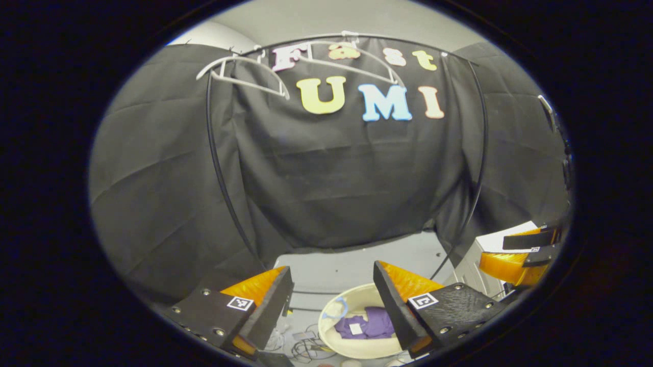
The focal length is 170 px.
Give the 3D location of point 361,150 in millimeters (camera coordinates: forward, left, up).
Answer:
(932, -205, 238)

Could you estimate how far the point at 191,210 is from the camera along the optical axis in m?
0.653

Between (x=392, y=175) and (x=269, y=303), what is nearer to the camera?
(x=269, y=303)

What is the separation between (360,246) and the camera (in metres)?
1.251

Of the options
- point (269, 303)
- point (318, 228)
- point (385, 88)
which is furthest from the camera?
point (318, 228)

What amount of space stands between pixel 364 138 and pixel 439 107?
0.607 meters

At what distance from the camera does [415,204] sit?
104.4cm

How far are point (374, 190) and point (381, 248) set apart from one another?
1.970ft

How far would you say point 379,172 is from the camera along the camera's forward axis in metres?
0.958

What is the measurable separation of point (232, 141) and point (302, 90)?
2.044 ft

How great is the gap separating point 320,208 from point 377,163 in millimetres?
500

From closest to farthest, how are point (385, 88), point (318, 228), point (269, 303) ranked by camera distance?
point (269, 303) → point (385, 88) → point (318, 228)

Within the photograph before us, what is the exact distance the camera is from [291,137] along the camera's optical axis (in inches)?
36.75

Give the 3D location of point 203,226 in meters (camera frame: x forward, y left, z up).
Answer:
(0.714, 0.719, -0.267)

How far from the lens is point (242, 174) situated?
3.368 ft

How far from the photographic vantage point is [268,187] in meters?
1.068

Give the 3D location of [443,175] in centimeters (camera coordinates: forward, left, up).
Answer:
(94.2, -81.7, 7.9)

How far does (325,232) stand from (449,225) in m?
1.085

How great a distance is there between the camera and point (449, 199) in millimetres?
1036

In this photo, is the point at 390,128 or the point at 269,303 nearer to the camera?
the point at 269,303

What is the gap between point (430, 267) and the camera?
91.3cm

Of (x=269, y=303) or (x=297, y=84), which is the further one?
(x=297, y=84)

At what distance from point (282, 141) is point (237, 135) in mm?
371
